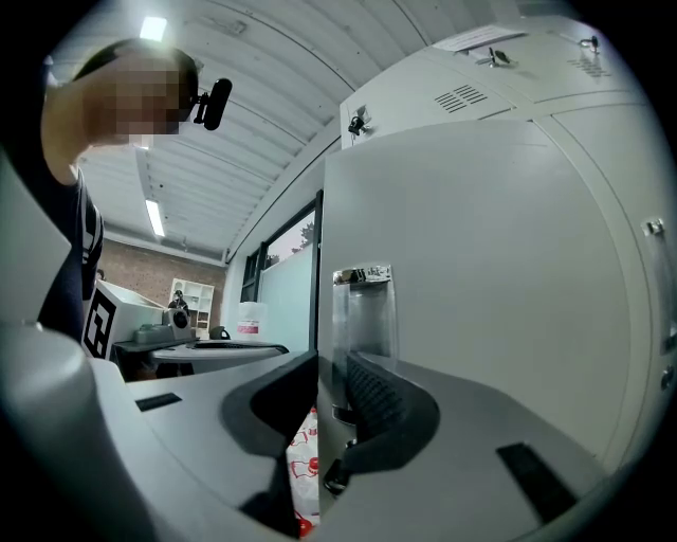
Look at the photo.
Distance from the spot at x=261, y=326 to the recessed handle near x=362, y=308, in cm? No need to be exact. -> 136
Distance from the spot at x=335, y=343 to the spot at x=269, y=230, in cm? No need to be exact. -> 268
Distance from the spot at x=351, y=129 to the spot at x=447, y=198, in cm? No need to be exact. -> 25
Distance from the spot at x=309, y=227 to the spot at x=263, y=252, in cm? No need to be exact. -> 140
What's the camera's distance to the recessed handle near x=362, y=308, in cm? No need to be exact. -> 11
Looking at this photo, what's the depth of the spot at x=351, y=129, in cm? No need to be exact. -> 23
